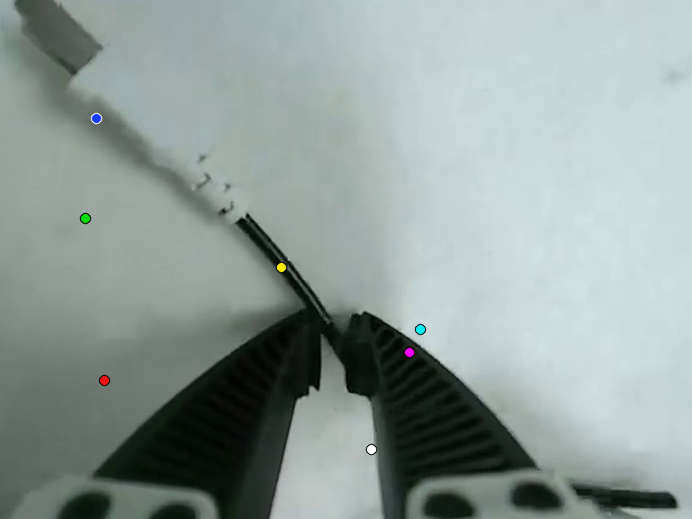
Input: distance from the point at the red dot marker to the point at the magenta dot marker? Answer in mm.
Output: Close to 72 millimeters.
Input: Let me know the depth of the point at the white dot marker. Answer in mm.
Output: It's roughly 130 millimeters from the lens.
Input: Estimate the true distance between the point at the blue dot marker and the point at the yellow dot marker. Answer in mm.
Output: Roughly 51 millimeters.
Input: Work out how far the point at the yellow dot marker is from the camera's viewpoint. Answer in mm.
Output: It's about 122 millimeters away.
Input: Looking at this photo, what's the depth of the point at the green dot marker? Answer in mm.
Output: I'd say 121 millimeters.
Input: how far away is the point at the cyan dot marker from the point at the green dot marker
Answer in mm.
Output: I get 81 millimeters.
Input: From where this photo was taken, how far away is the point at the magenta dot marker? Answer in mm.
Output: Around 112 millimeters.
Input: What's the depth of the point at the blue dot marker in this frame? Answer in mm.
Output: Approximately 118 millimeters.
